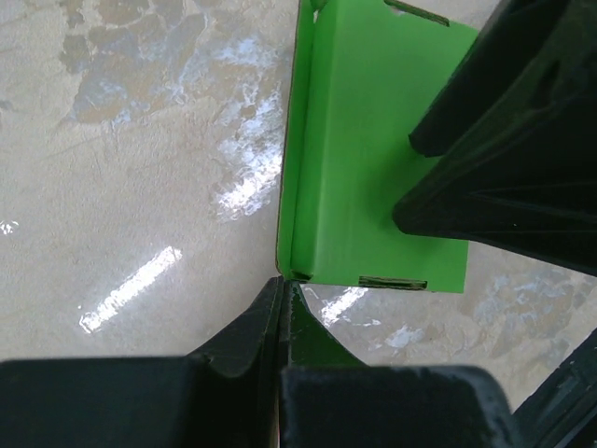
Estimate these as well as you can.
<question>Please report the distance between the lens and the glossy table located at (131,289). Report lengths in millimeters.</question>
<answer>179 millimeters.</answer>
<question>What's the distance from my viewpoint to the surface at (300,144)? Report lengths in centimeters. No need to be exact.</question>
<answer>16 centimeters.</answer>
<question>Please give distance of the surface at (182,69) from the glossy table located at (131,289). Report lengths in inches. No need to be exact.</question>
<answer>5 inches.</answer>
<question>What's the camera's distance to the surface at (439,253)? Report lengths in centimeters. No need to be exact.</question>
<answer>16 centimeters.</answer>
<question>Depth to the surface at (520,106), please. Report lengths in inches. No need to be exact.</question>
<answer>3 inches.</answer>
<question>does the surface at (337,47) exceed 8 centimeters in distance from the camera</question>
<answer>Yes.</answer>
